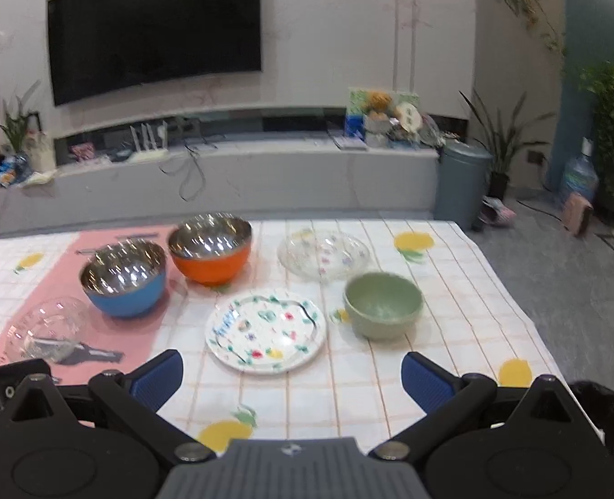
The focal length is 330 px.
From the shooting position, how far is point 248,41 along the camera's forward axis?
141.6cm

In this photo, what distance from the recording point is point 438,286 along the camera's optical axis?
503 mm

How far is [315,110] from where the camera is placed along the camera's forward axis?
176.9 centimetres

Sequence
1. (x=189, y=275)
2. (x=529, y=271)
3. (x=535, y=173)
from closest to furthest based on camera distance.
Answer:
1. (x=189, y=275)
2. (x=529, y=271)
3. (x=535, y=173)

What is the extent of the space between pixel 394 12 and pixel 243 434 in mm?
1938

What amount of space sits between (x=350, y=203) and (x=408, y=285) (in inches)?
52.83

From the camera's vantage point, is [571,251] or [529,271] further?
[571,251]

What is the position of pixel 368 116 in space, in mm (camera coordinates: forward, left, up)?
(1662, -320, 693)

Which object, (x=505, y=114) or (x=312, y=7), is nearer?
(x=312, y=7)

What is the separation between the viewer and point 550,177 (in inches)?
76.42

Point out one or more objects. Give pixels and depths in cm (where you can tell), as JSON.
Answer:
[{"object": "green bowl", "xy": [383, 305], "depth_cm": 44.2}, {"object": "painted white plate", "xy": [266, 329], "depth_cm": 42.0}, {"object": "orange steel bowl", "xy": [210, 247]}, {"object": "blue steel bowl", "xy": [124, 278]}]

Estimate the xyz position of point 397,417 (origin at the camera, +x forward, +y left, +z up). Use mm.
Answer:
(309, -94, -169)

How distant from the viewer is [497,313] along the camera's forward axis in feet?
1.468

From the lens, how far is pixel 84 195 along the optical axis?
1564mm

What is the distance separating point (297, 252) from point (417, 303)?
0.247 m

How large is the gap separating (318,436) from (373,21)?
6.107 feet

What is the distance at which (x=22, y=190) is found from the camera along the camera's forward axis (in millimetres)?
1487

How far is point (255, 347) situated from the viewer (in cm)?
39.1
